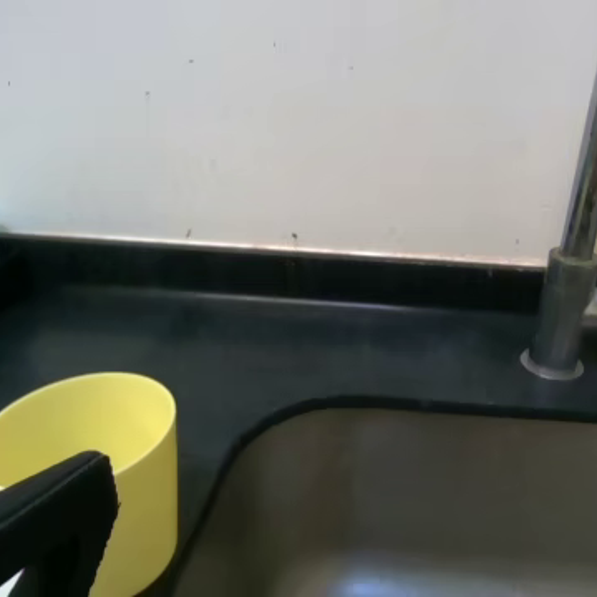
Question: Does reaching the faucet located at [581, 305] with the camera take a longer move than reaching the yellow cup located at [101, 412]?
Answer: yes

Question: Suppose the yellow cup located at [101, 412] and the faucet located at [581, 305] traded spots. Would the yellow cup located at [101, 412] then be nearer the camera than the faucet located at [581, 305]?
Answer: no

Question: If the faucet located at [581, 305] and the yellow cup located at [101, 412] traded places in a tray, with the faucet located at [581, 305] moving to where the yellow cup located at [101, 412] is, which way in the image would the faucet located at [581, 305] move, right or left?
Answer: left

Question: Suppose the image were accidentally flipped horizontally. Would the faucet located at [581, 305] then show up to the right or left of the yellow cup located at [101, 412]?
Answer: left

